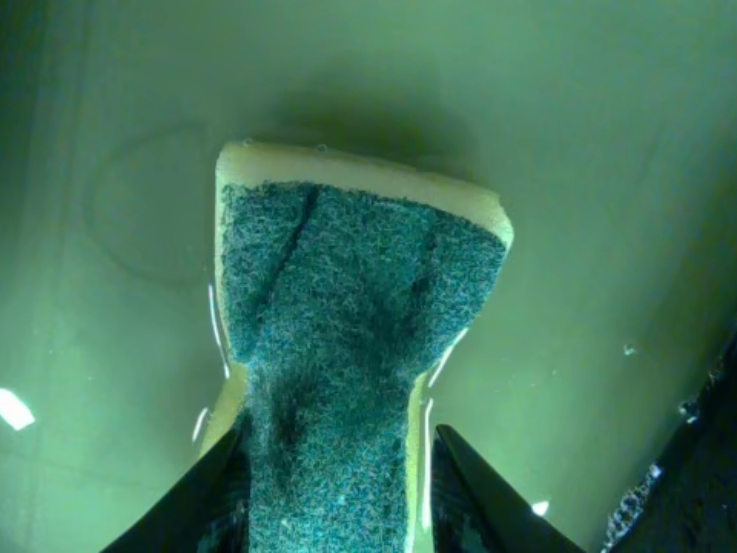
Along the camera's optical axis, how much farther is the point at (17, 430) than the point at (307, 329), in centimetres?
4 cm
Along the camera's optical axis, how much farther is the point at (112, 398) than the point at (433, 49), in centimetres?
2 cm
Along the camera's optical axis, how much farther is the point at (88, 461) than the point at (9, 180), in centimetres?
2 cm
